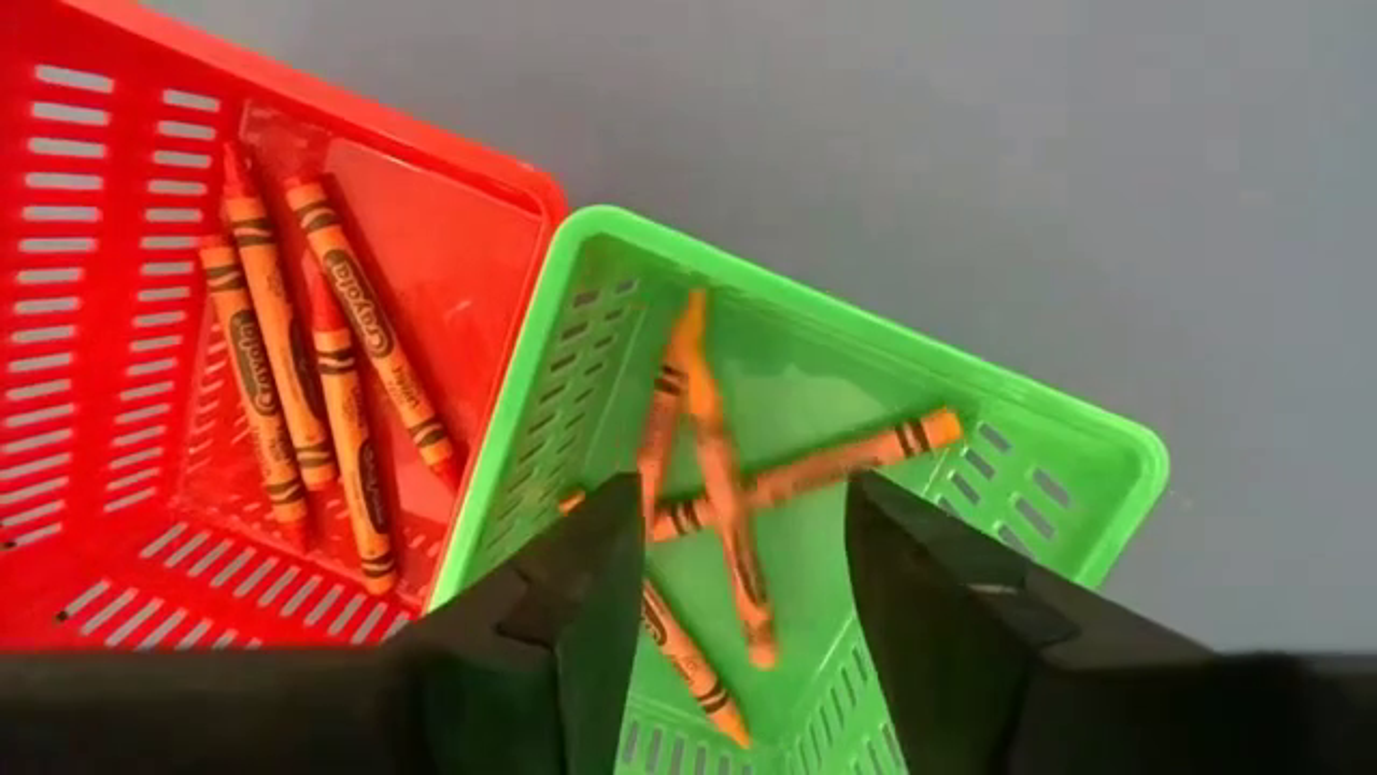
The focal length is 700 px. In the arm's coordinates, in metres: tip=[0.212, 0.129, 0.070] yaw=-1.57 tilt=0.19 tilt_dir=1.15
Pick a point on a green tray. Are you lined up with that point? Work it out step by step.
Green tray: pixel (842, 431)
Spot straight below the gripper: (777, 379)
Error right in the image ≈ 0.017 m
Error up in the image ≈ -0.014 m
Image right, in the arm's axes = (cos(yaw), sin(yaw)) = (cos(-1.57), sin(-1.57)) = (0.001, -1.000)
Image up, in the arm's axes = (-sin(yaw), cos(yaw)) = (1.000, 0.001)
Move = error right × image right + error up × image up = 0.017 × (0.001, -1.000) + (-0.014) × (1.000, 0.001) = (-0.014, -0.017) m
Goal = tip + move = (0.212, 0.129) + (-0.014, -0.017) = (0.198, 0.112) m
Length of the move = √((-0.014)² + (-0.017)²) = 0.022 m
Lined up (within 0.02 m)? 0.022 ≥ 0.02, so no
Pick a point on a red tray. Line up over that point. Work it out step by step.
Red tray: pixel (194, 367)
Spot straight below the gripper: (777, 379)
Error right in the image ≈ -0.160 m
Error up in the image ≈ -0.001 m
Image right, in the arm's axes = (cos(yaw), sin(yaw)) = (cos(-1.57), sin(-1.57)) = (0.001, -1.000)
Image up, in the arm's axes = (-sin(yaw), cos(yaw)) = (1.000, 0.001)
Move = error right × image right + error up × image up = -0.160 × (0.001, -1.000) + (-0.001) × (1.000, 0.001) = (-0.001, 0.160) m
Goal = tip + move = (0.212, 0.129) + (-0.001, 0.160) = (0.211, 0.289) m
Length of the move = √((-0.001)² + 0.160²) = 0.160 m
Lined up already (within 0.02 m)? 0.160 ≥ 0.02, so no
